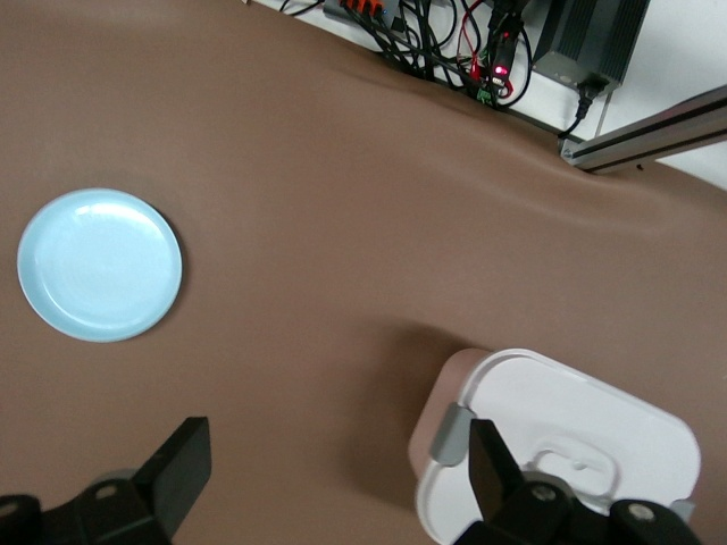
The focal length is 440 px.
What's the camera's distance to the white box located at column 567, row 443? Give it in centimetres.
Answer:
49.7 cm
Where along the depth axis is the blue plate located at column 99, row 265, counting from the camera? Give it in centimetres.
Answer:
54.5 cm
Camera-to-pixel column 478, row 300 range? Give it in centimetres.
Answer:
63.7 cm
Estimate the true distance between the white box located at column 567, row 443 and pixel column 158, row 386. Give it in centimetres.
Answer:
50.4 cm
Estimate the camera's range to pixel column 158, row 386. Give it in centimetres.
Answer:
56.6 cm
